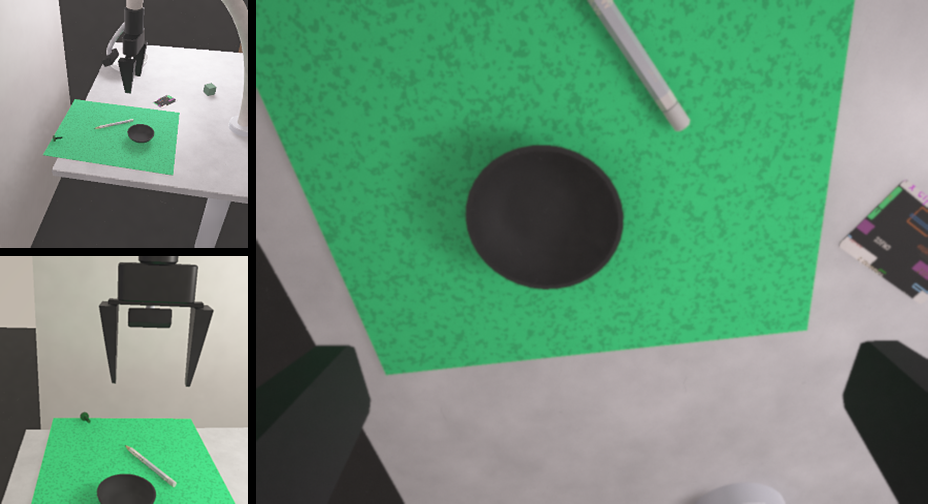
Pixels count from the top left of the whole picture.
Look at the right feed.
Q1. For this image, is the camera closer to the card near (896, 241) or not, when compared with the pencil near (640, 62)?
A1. No

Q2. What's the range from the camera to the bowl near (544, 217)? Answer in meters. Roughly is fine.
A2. 0.26 m

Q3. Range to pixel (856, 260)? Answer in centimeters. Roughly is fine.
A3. 29 cm

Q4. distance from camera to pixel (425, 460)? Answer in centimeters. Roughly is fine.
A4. 37 cm

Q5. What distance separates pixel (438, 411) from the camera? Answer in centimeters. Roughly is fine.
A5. 35 cm

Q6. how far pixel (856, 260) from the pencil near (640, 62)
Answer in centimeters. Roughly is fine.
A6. 19 cm

